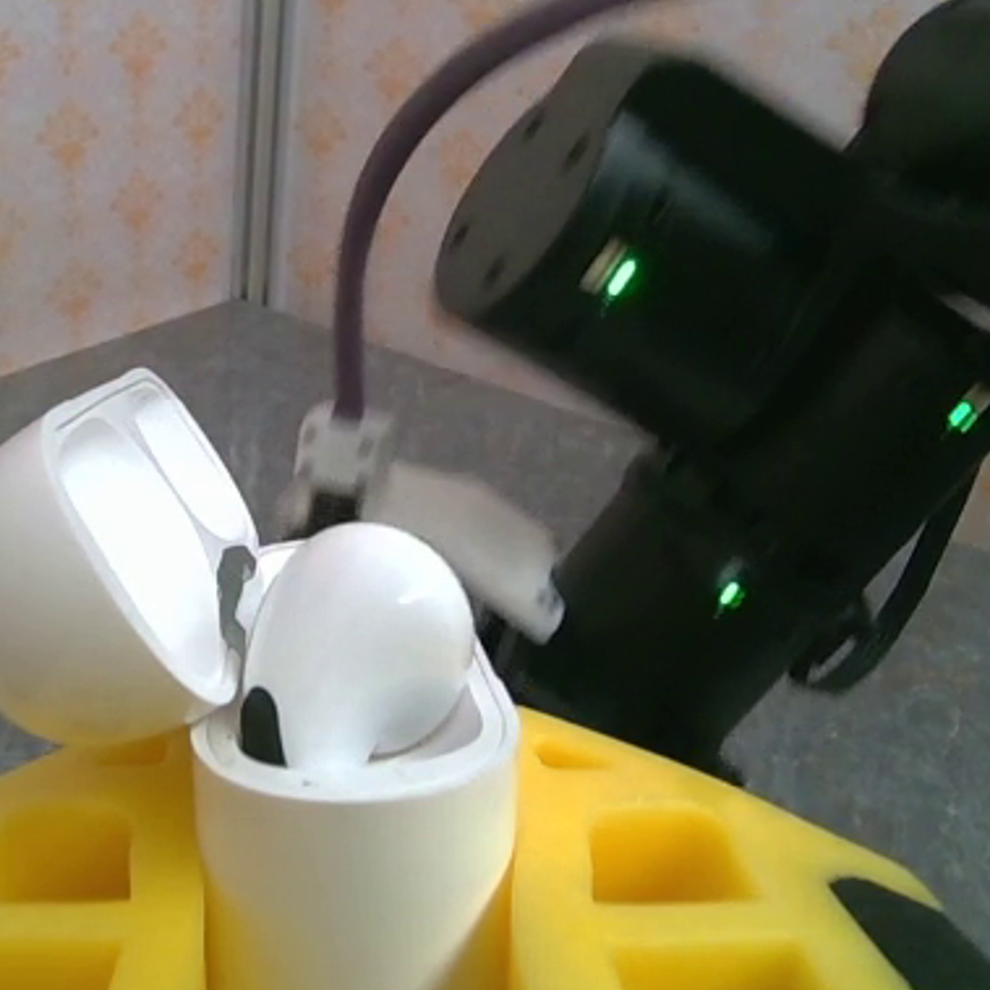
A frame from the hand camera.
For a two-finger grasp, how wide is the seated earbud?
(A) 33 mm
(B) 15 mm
(B) 15 mm
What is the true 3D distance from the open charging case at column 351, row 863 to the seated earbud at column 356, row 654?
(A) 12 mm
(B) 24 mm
(A) 12 mm
